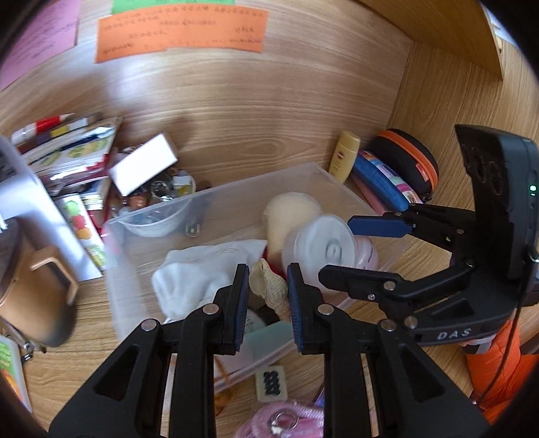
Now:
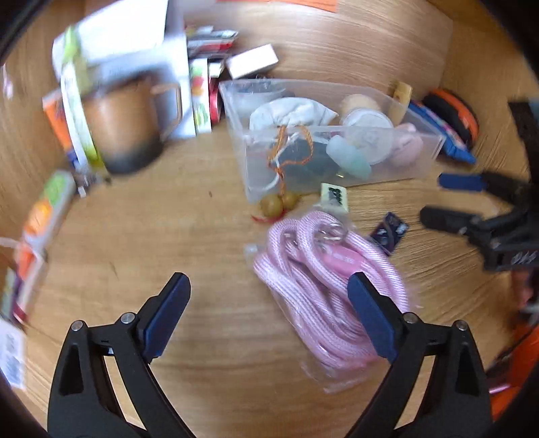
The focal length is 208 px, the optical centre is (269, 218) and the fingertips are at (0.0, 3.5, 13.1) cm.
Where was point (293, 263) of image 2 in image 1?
out of view
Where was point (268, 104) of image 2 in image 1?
[170, 270]
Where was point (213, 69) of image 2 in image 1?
[92, 201]
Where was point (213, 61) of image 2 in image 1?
[89, 188]
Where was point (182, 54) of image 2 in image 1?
[44, 199]
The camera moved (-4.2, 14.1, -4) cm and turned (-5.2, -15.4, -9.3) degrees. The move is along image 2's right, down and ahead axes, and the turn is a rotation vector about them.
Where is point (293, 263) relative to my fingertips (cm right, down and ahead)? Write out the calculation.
Match in image 1: out of view, so can't triangulate
Depth by eye: about 12.8 cm
Right of the camera = (x - centre x) * depth / focal length = (293 - 269) * 12.8 / 208 = 1.5 cm
Down from the camera = (y - centre y) * depth / focal length = (263 - 218) * 12.8 / 208 = 2.8 cm
Offset = (right, down, depth) - fingertips = (1.5, 2.8, 12.8) - (0.0, 3.5, 13.1) = (1.5, -0.7, -0.3) cm
If I closed now, would that point be between the fingertips? yes
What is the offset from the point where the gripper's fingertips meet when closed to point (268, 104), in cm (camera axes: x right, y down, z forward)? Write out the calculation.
Match in image 1: (170, 270)
Lens distortion: too large to triangulate
Depth by eye: about 20.0 cm
Right of the camera: about -0.1 cm
Down from the camera: about -12.3 cm
Offset = (right, down, depth) - fingertips = (-0.1, -12.3, 20.0) - (0.0, 3.5, 13.1) = (-0.1, -15.8, 6.9) cm
If I closed now, would that point be between the fingertips? no
